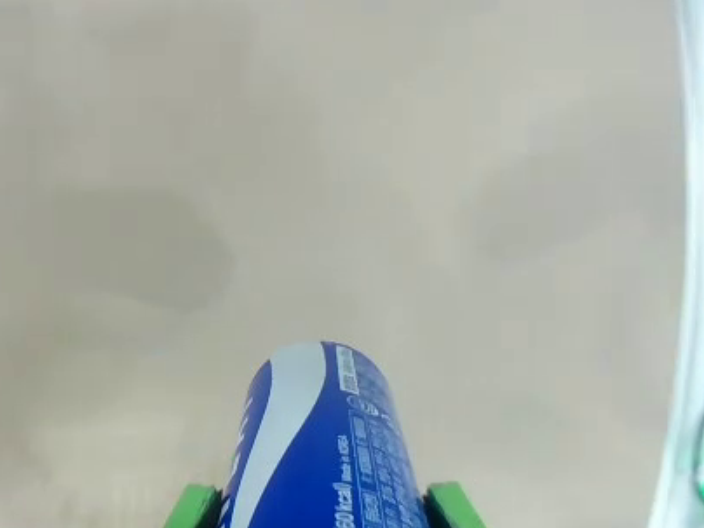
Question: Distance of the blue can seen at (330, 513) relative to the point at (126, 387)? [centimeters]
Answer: 29.2

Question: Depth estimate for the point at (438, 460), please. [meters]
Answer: 0.397

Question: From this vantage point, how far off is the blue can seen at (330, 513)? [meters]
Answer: 0.108

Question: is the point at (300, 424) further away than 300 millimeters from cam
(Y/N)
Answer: N

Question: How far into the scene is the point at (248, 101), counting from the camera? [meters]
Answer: 0.325

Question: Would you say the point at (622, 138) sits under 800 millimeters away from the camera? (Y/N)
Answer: Y

